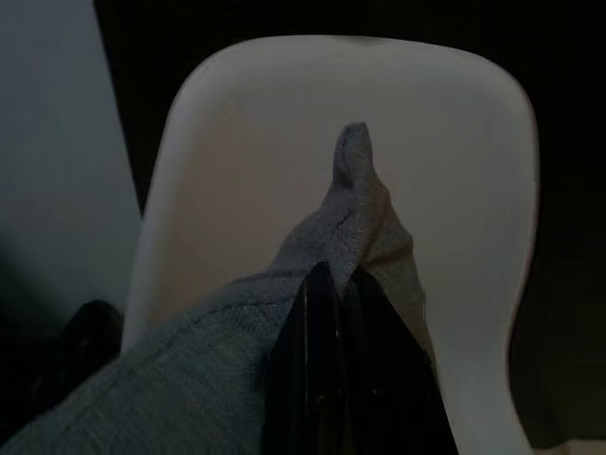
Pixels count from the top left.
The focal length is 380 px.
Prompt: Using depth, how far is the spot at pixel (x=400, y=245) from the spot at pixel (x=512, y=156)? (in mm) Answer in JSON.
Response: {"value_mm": 194}

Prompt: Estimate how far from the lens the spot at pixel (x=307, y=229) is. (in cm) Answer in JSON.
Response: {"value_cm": 12.2}

